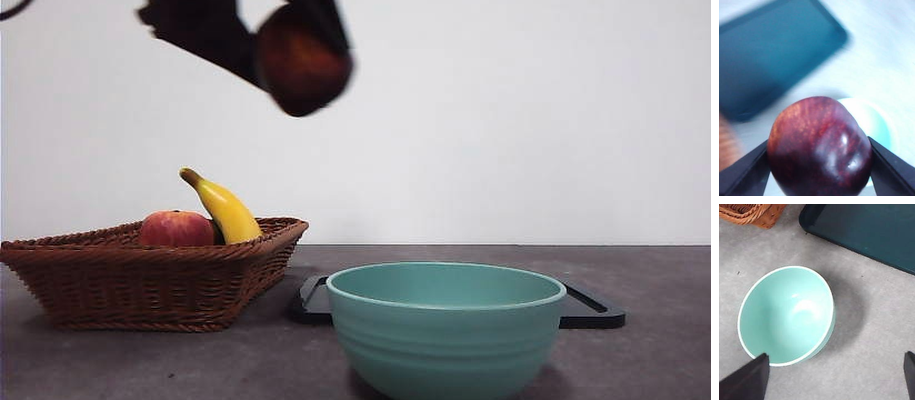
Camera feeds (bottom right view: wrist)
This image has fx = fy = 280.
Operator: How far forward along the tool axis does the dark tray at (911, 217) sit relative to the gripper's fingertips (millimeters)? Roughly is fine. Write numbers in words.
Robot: Two hundred eighty-one millimetres.
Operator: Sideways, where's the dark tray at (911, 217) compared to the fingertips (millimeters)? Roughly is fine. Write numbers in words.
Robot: Right by one hundred one millimetres.
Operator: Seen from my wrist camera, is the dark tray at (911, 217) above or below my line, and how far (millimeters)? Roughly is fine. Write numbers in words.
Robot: Up by thirty-five millimetres.
